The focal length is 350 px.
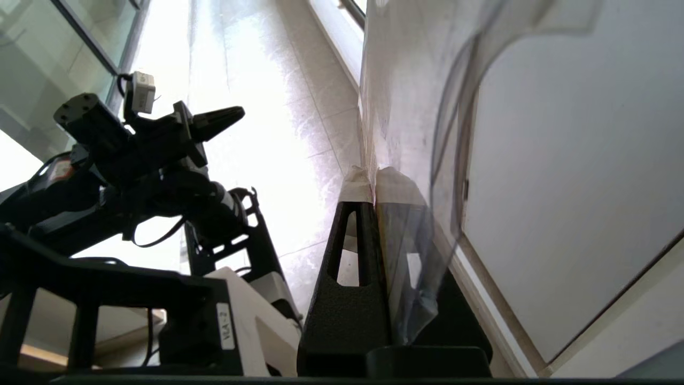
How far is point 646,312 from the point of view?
0.476 metres

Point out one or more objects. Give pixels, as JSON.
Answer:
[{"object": "sleeve", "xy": [406, 107]}]

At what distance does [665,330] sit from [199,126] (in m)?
0.657

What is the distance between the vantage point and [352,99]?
2.304m

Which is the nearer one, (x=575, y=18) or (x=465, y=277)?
(x=575, y=18)

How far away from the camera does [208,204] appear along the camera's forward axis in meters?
0.456

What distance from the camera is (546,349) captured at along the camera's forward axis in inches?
35.05

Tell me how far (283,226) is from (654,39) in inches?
64.32

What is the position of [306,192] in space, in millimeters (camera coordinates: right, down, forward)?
(-202, -3, 1935)

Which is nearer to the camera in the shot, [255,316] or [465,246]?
[255,316]

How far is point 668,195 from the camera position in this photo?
1.420 ft

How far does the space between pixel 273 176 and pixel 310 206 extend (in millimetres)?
361

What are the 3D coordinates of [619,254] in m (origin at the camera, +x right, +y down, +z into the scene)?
(0.441, 0.098, 0.546)

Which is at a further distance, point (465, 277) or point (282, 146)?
point (282, 146)

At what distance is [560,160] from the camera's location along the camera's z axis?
1.983ft

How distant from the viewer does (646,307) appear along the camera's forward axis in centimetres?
47.5

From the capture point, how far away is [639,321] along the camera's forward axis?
0.493 metres

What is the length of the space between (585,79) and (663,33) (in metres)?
0.119
